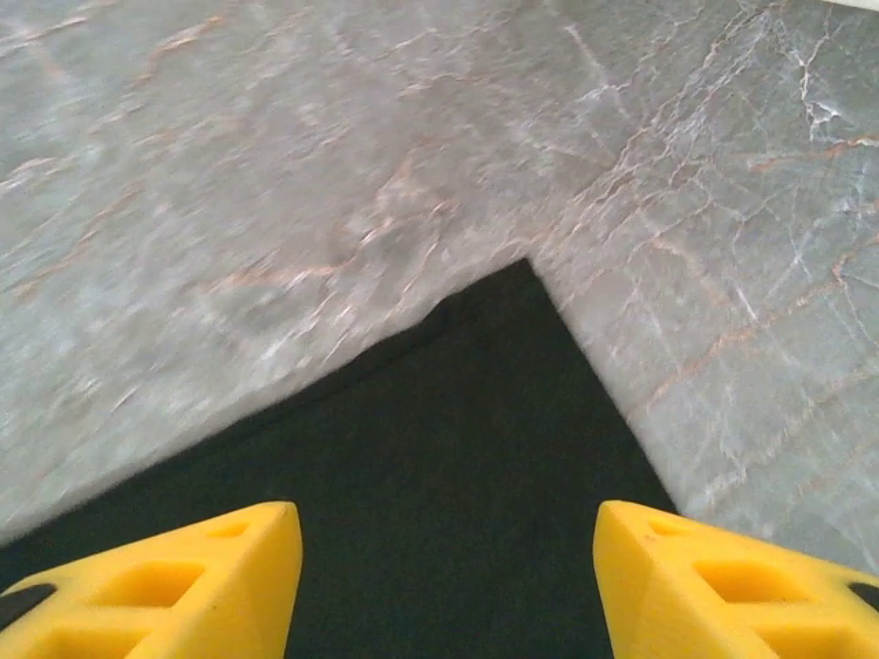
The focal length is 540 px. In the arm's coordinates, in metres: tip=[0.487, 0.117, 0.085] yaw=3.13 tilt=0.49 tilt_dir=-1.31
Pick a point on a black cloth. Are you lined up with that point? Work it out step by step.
Black cloth: at (449, 466)
Spot straight below the gripper: (478, 448)
Error right in the picture ~ -0.008 m
Error up in the picture ~ -0.006 m
Picture right, in the arm's axes = (cos(yaw), sin(yaw)) = (cos(3.13), sin(3.13)) = (-1.000, 0.012)
Picture up, in the arm's axes = (-sin(yaw), cos(yaw)) = (-0.012, -1.000)
Move = error right * picture right + error up * picture up = -0.008 * (-1.000, 0.012) + (-0.006) * (-0.012, -1.000) = (0.008, 0.006) m
Target = tip + move = (0.487, 0.117) + (0.008, 0.006) = (0.495, 0.123) m
Length of the move = sqrt(0.008**2 + 0.006**2) = 0.010 m
Lined up (within 0.02 m)? 0.010 < 0.02, so yes
